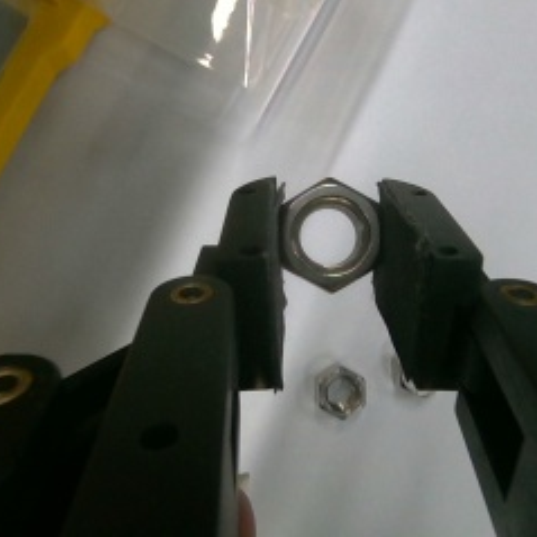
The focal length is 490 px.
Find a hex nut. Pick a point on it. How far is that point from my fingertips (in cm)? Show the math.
Where the fingertips would meet: at (322, 246), depth ~ 10.8 cm
Hex nut: at (342, 385), depth ~ 21.7 cm
Ahead = object depth - fingertip depth = 21.7 - 10.8 = 10.9 cm
Right of the fingertips ~ 1.4 cm
Down from the fingertips ~ 5.7 cm
Distance = sqrt(ahead**2 + right**2 + down**2) = sqrt(10.9**2 + 1.4**2 + 5.7**2) = 12.4 cm
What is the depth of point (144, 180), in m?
0.226
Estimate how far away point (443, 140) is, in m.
0.241
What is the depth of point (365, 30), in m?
0.243
